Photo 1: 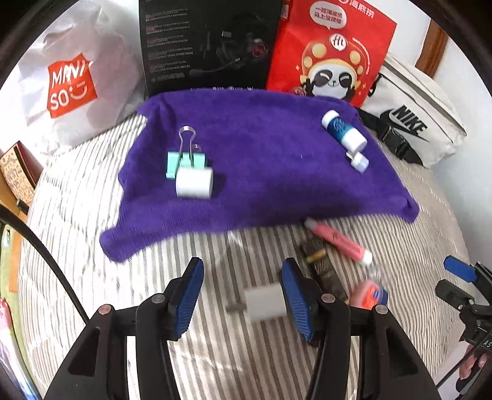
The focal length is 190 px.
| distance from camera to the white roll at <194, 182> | 163 millimetres |
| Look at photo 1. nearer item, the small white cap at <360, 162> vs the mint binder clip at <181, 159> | the mint binder clip |
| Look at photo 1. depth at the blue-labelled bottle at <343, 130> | 235 millimetres |
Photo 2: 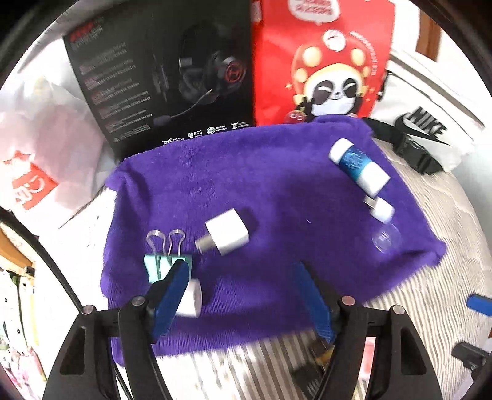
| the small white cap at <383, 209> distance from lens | 164 millimetres |
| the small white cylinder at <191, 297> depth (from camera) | 127 millimetres |
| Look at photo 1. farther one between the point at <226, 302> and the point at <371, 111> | the point at <371, 111> |
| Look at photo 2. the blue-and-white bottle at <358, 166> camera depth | 184 millimetres |
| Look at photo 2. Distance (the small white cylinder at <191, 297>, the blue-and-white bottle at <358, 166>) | 216 millimetres |
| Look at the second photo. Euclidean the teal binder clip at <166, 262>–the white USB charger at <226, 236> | 57 millimetres |
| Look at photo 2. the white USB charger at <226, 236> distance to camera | 154 millimetres |
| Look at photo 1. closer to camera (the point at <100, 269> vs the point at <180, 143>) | the point at <100, 269> |
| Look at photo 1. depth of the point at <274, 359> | 124 millimetres |
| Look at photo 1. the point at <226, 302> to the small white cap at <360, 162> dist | 242 millimetres |
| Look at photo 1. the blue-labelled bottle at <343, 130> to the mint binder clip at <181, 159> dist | 232 millimetres |
